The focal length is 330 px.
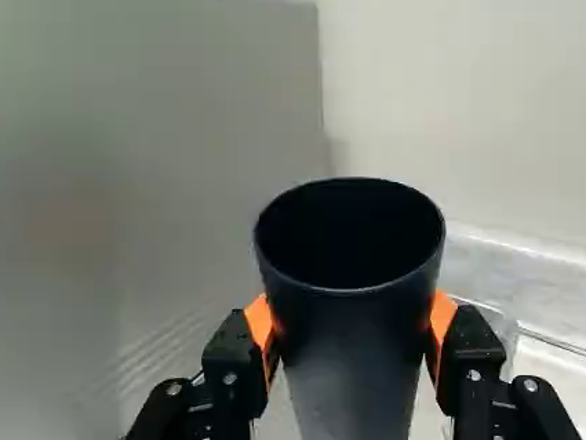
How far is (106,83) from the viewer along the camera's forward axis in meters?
0.21

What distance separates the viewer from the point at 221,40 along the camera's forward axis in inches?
10.07

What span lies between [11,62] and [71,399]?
195 mm

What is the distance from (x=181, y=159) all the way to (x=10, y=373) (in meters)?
0.16

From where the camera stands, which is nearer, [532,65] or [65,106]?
[65,106]

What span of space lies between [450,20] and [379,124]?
0.13m

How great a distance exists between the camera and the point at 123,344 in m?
0.25

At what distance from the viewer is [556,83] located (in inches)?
10.59

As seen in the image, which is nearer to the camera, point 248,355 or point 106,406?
point 248,355

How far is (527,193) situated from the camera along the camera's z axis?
316mm

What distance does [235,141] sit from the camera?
0.28m

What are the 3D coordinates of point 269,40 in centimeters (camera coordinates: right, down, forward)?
(-1.8, -14.9, 28.8)

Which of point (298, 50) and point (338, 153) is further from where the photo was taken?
point (338, 153)

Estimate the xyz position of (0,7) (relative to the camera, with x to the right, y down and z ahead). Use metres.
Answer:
(-0.129, -0.094, 0.169)

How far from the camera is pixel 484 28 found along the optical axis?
0.960 ft

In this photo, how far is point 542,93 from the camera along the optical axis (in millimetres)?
278

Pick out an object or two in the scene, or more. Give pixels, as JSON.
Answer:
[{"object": "dark cup", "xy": [355, 371]}]

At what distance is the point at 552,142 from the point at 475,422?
1.003 ft
